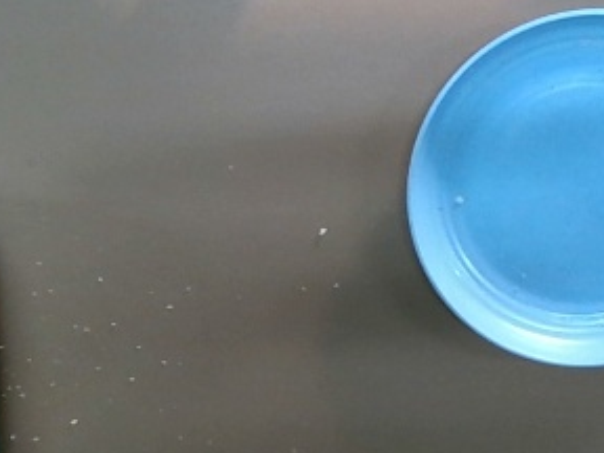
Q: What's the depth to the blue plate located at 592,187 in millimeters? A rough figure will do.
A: 440 mm
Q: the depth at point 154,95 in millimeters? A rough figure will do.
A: 465 mm
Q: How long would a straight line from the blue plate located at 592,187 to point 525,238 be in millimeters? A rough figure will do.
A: 47 mm
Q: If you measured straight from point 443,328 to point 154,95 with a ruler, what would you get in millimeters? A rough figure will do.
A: 213 mm
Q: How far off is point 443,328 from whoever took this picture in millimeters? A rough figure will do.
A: 479 mm
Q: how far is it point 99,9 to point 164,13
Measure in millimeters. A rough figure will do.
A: 35 mm
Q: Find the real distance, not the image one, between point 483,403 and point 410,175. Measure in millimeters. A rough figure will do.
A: 155 mm
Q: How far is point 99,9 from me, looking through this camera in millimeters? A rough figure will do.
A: 457 mm
